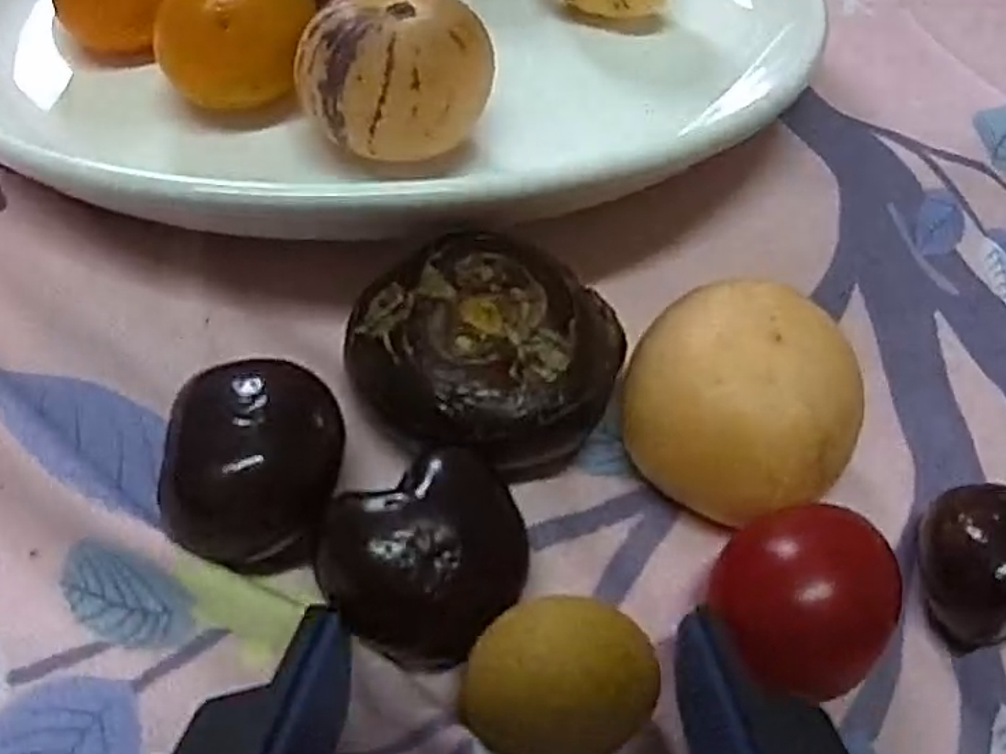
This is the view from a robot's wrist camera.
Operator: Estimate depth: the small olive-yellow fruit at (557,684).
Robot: 10.7 centimetres.
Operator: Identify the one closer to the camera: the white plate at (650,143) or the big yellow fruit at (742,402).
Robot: The big yellow fruit.
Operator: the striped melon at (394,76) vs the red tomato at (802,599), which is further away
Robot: The striped melon.
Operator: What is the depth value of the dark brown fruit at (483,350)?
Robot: 13.5 centimetres.
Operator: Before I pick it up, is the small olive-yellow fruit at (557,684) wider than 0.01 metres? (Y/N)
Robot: Y.
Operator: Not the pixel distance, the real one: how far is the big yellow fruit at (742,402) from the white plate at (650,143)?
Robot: 5.4 centimetres.
